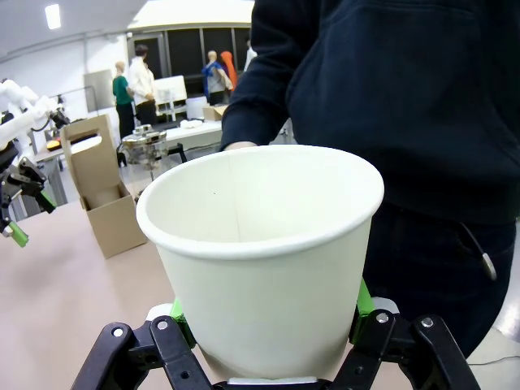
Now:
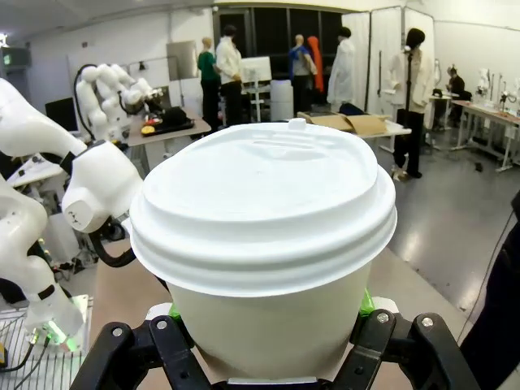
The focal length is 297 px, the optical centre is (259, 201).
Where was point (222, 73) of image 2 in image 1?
[135, 94]
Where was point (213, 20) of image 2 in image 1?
[127, 47]
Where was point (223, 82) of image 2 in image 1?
[136, 103]
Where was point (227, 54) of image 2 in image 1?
[138, 74]
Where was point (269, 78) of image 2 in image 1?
[184, 97]
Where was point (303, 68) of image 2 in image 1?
[218, 84]
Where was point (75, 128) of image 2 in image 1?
out of view
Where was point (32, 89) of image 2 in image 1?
out of view
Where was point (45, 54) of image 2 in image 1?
out of view
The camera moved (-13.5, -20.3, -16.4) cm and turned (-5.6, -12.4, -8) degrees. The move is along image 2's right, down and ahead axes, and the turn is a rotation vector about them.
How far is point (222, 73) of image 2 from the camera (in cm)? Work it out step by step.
Same point in image 1: (135, 94)
Lens distortion: too large to triangulate
Depth by eye: about 402.9 cm
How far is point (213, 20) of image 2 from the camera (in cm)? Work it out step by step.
Same point in image 1: (127, 47)
Lens distortion: too large to triangulate
Depth by eye: about 544.7 cm
